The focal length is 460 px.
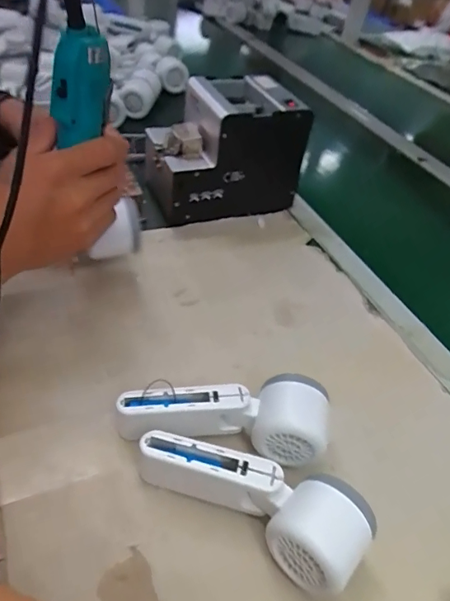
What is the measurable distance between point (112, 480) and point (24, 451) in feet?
0.239

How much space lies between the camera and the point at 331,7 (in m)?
1.496

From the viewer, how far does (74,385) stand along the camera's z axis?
0.406 m

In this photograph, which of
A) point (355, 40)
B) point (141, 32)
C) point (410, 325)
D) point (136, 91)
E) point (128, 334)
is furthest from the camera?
point (355, 40)

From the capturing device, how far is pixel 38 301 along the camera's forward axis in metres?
0.481

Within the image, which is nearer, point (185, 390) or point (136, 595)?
point (136, 595)

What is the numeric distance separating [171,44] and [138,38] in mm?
93

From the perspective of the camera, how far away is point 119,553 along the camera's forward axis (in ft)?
1.037

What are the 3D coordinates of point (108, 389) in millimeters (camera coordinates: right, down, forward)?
(-102, 78, 409)

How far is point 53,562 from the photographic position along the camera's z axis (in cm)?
30.6

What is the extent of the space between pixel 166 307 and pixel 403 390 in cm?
24.8

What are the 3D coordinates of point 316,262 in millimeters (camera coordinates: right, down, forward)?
(113, -47, 572)

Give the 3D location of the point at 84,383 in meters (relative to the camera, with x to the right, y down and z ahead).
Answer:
(-0.123, 0.073, 0.408)

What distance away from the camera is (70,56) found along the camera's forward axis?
327 mm

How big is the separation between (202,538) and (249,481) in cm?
5.5

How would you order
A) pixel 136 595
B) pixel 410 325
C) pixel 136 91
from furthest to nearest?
1. pixel 136 91
2. pixel 410 325
3. pixel 136 595

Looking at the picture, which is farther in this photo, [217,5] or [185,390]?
[217,5]

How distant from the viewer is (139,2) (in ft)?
3.832

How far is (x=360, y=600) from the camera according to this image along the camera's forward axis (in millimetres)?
313

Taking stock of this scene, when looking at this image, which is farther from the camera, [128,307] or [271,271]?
[271,271]

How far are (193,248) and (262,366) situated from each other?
0.189 m

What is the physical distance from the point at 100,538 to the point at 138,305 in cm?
22.9

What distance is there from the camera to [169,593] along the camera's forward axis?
0.303m
